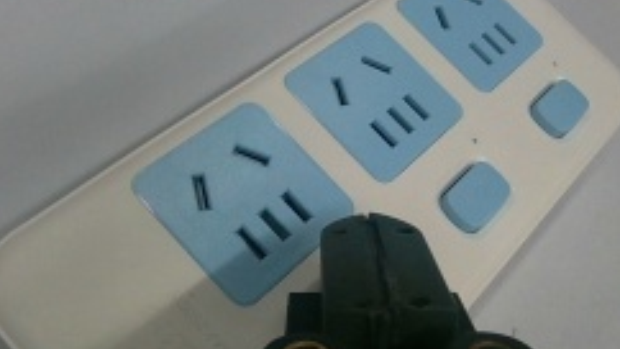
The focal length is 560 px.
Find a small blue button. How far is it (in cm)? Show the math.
Pixel: (475, 196)
Endpoints: (458, 180), (492, 215)
Size in pixels = √((492 − 458)² + (215 − 180)²) = 49 px
Physical size ≈ 1.1 cm
Depth = focal length × physical size ÷ size in pixels = 560 × 1.1 ÷ 49 = 12.6 cm
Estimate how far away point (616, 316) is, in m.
0.167
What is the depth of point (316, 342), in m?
0.073
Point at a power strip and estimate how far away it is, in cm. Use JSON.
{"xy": [434, 116], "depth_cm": 13.5}
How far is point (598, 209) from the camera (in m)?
0.180
